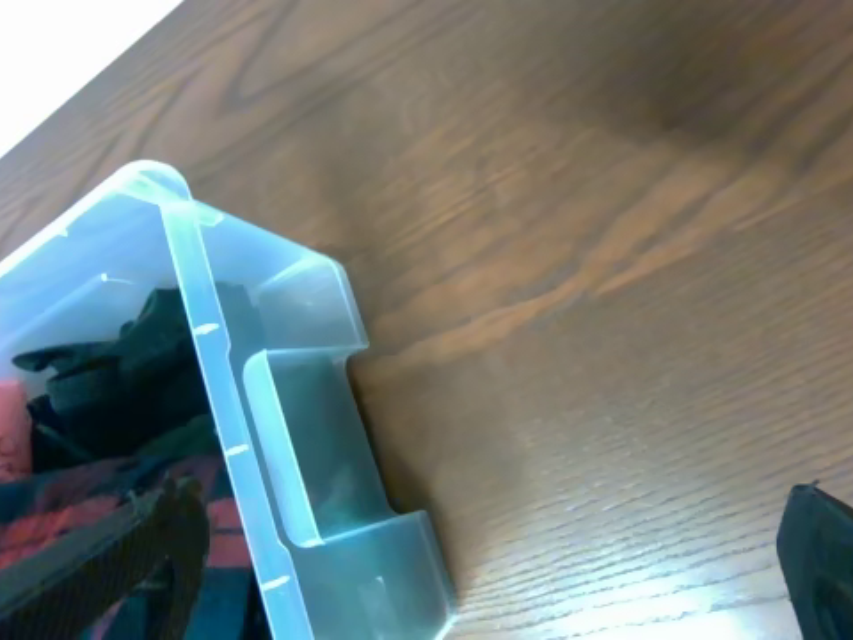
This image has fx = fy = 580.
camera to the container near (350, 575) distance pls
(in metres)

0.242 metres

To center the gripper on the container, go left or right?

left

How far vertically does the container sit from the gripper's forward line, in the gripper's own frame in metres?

0.128 metres down

